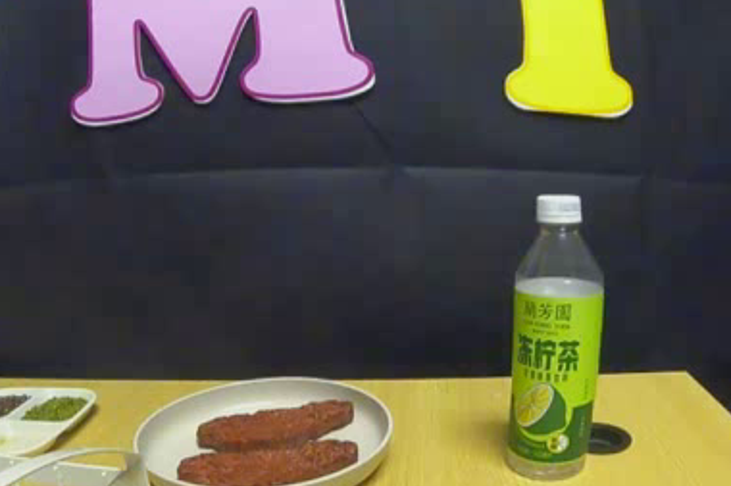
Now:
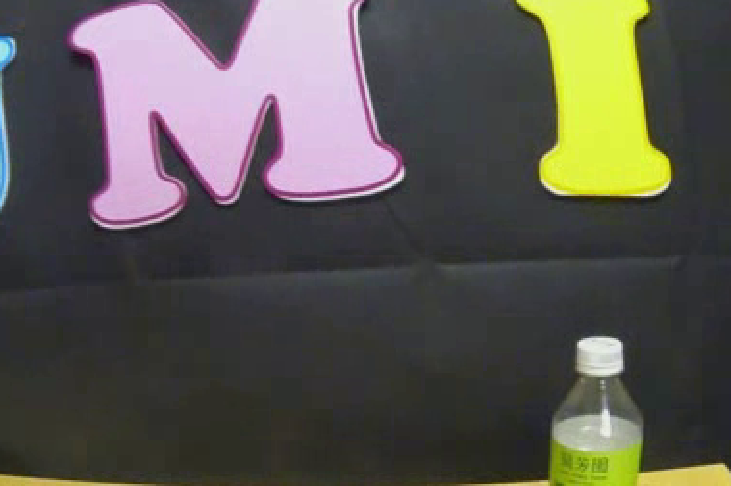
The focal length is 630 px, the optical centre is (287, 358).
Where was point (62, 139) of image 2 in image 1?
[47, 46]
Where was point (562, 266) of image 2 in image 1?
[527, 176]
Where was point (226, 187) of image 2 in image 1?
[203, 88]
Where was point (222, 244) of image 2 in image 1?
[196, 147]
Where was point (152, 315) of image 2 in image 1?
[123, 212]
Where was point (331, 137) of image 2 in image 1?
[307, 46]
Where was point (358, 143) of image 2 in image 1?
[332, 52]
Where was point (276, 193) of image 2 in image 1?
[251, 94]
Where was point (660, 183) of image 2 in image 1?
[622, 106]
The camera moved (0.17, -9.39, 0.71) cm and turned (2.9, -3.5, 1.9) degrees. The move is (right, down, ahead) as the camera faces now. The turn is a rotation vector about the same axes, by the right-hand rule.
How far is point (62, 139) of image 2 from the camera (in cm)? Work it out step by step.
In image 1: (47, 46)
Lens distortion: too large to triangulate
Estimated depth ≈ 64.9 cm
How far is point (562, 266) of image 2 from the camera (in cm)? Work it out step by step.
In image 1: (527, 176)
Lens distortion: too large to triangulate
Estimated depth ≈ 61.2 cm
